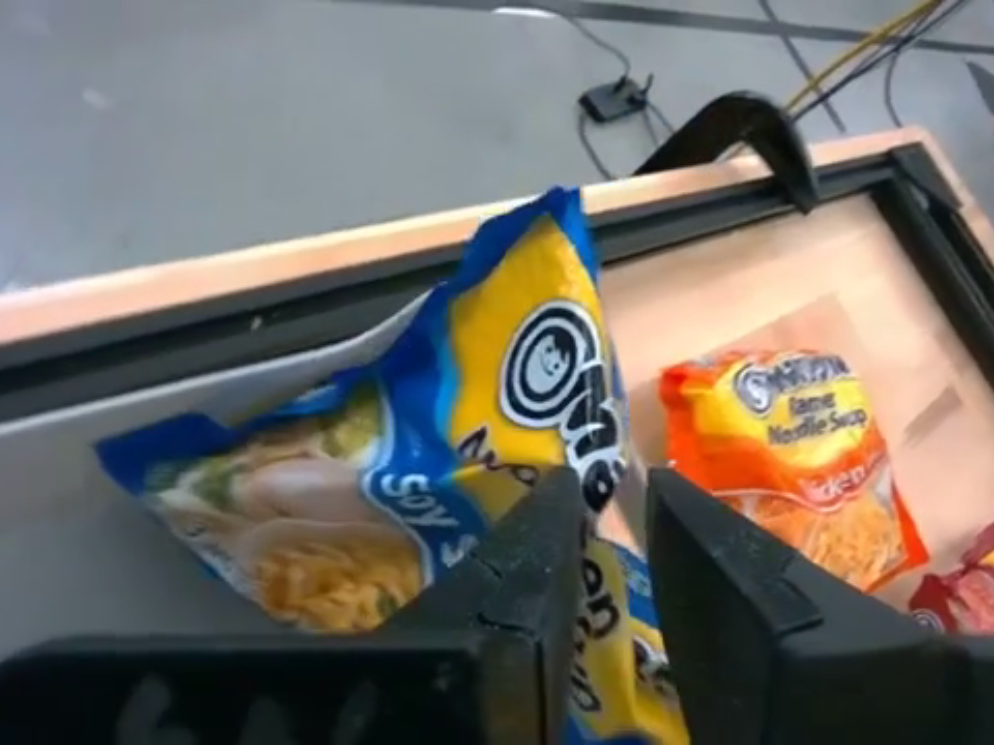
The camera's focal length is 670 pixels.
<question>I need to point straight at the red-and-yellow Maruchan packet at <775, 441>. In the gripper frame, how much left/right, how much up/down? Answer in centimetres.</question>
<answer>The sideways and vertical offset from the gripper's axis to the red-and-yellow Maruchan packet at <775, 441> is 7.3cm to the right and 5.3cm down.</answer>
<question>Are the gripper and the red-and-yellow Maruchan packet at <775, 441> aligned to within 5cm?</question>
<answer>nope</answer>
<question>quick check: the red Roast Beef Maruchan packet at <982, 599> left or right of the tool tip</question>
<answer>Hmm, right.</answer>
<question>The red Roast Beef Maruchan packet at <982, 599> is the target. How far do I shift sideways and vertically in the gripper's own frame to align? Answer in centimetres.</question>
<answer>To line the gripper up with the red Roast Beef Maruchan packet at <982, 599> in its own frame, it should move 19.1cm to the right and 14.8cm down.</answer>
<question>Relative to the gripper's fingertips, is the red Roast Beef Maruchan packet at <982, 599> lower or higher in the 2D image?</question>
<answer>In the 2D image, the red Roast Beef Maruchan packet at <982, 599> appears lower than the gripper's fingertips.</answer>
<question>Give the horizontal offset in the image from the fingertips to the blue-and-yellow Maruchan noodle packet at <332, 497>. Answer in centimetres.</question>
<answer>5.6cm to the left or so.</answer>
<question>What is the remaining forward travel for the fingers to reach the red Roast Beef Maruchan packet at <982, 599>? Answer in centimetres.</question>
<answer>The red Roast Beef Maruchan packet at <982, 599> is 16.2cm ahead.</answer>
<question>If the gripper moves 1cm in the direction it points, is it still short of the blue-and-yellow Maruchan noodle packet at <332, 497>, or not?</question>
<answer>yep</answer>
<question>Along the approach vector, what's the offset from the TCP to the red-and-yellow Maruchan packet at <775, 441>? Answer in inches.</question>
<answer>5.2in forward.</answer>
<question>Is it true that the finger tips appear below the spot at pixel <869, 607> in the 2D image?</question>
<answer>Nope.</answer>
